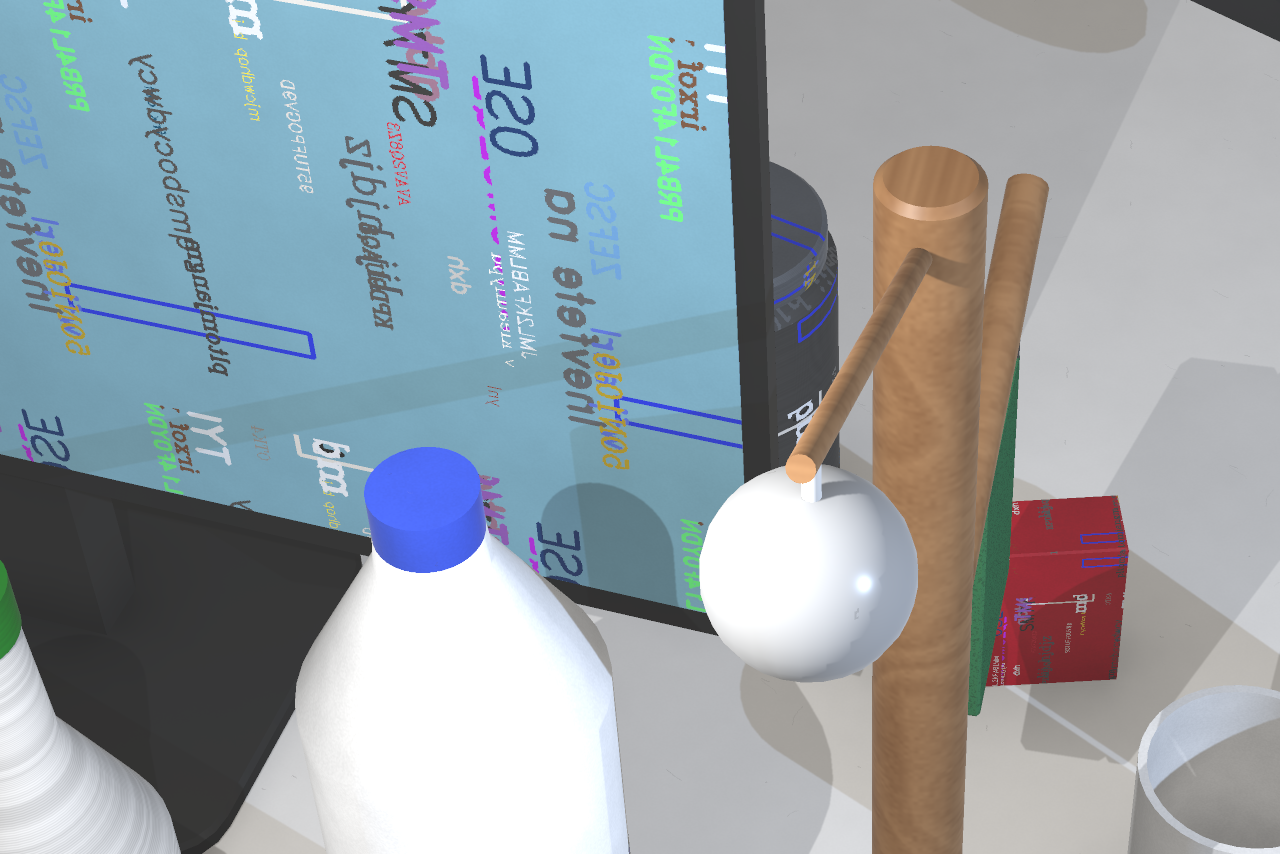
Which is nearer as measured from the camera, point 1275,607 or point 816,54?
point 1275,607

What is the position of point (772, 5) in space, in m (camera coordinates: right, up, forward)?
(0.065, 0.206, 1.383)

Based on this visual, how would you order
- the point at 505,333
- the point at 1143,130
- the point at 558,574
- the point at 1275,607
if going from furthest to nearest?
the point at 1143,130
the point at 1275,607
the point at 558,574
the point at 505,333

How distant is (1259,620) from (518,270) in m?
0.372

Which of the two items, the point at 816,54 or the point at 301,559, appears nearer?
the point at 301,559

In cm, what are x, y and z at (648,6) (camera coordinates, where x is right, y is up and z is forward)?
(0.2, 11.5, 77.8)

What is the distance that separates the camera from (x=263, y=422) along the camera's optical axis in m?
0.962

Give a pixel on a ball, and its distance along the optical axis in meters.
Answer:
(808,575), 0.496 meters

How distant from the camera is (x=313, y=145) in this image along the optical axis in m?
0.861

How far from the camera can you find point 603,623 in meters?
1.105

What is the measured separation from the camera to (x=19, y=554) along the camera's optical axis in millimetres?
1084

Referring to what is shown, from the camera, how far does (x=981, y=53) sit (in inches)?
53.03

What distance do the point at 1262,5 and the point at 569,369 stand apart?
1.240 ft

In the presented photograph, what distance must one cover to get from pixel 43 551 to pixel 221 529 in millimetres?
85

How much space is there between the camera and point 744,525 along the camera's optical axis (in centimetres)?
50.3

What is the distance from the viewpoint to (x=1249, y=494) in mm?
1135

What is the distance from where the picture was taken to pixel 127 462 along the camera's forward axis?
3.292ft

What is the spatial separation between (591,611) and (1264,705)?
281mm
